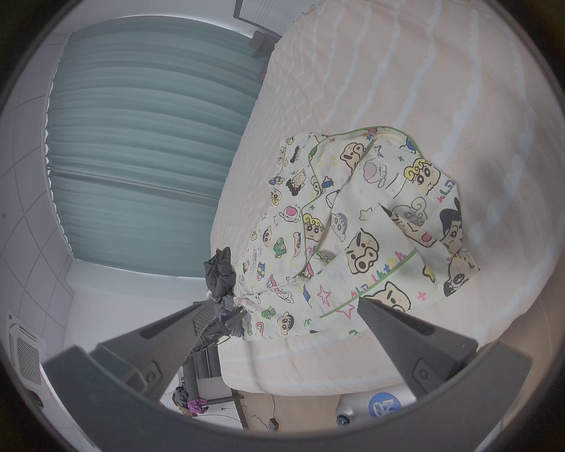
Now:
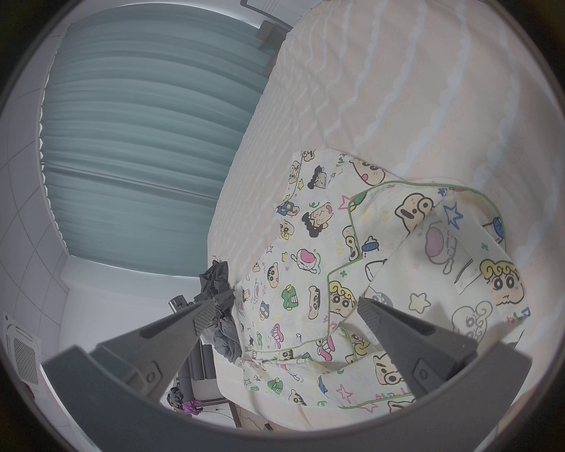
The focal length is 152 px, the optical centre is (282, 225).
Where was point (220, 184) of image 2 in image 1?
[220, 184]
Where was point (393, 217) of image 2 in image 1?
[339, 161]
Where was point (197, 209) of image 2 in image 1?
[200, 209]
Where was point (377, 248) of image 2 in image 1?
[332, 184]
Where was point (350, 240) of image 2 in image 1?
[315, 185]
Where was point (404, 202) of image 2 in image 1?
[344, 150]
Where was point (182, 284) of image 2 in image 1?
[186, 286]
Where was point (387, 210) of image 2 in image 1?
[334, 157]
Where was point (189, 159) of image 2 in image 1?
[192, 162]
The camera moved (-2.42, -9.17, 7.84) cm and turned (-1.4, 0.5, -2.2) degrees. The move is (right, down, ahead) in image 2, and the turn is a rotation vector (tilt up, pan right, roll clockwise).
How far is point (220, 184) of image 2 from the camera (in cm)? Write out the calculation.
Match in image 1: (220, 184)
Lens distortion: small
With the camera's turn undone = (220, 184) rotated by (1.4, -0.5, 2.2) degrees = (220, 177)
Shift in y = 177 - 184 = -7 px, too small to triangulate
Estimated depth: about 154.9 cm
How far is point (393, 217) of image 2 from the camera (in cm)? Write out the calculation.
Match in image 1: (339, 161)
Lens distortion: too large to triangulate
Estimated depth: about 13.7 cm
